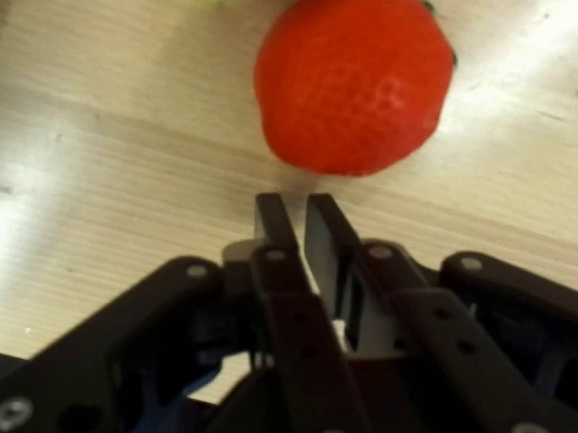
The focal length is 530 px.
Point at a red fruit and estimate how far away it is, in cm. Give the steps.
Position in the image: (355, 55)
Edges: (264, 130), (437, 26)
Apparent size = sqrt((437 - 264)^2 + (130 - 26)^2) = 202 px
Actual size ≈ 4.3 cm
Depth = focal length * actual size / apparent size = 530 * 4.3 / 202 = 11.3 cm
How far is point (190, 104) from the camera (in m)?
0.16
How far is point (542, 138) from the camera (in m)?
0.15
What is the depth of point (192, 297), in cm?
10.9
